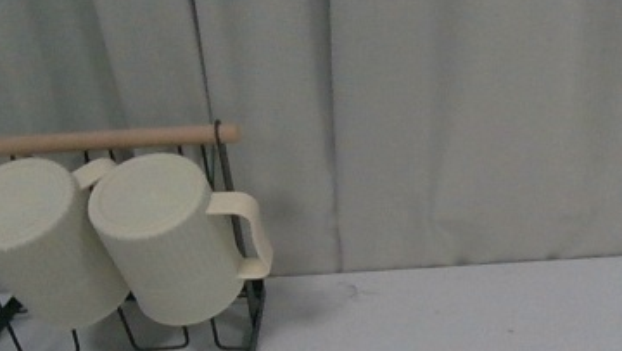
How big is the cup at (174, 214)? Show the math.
Physical span ≈ 11.6 cm
Opposite edges: (141, 156), (227, 304)
Span in the image = √((227 − 141)² + (304 − 156)²) = 171 px
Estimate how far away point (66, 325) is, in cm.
48.2
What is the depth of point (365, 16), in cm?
50.4
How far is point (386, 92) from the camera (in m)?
0.541
